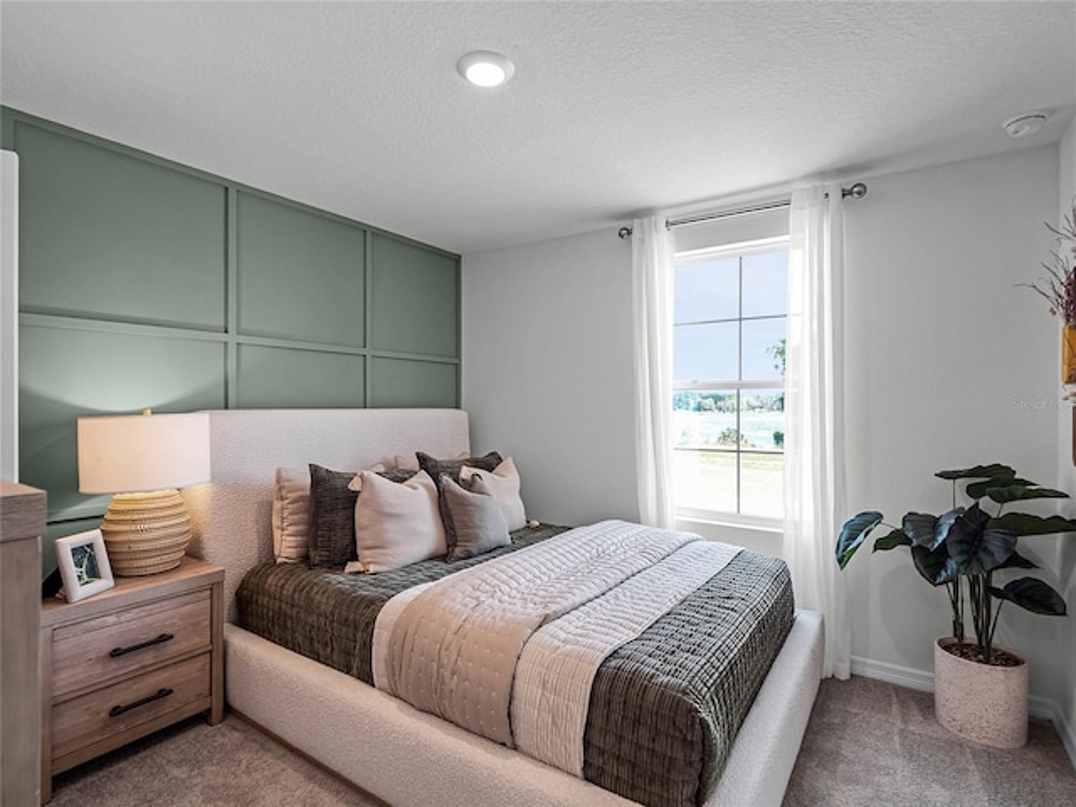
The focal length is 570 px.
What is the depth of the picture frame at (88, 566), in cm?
206.4
